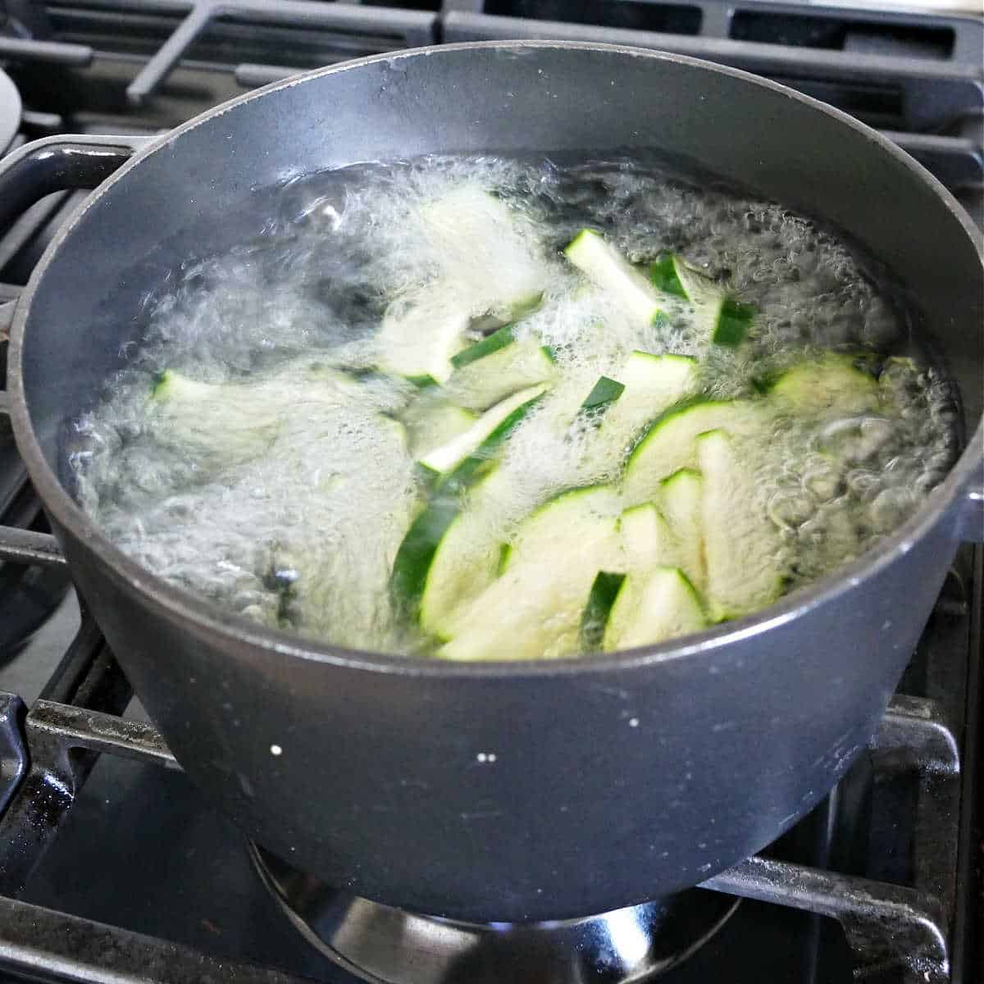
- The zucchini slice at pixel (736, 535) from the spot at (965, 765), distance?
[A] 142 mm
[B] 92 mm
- B
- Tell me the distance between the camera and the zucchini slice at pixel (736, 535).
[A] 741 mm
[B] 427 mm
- B
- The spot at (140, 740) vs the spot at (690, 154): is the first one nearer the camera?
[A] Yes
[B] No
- A
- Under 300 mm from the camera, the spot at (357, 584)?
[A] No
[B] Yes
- A
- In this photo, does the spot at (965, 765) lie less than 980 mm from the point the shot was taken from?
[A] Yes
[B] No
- A
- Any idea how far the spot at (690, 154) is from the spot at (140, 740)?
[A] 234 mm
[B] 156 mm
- A
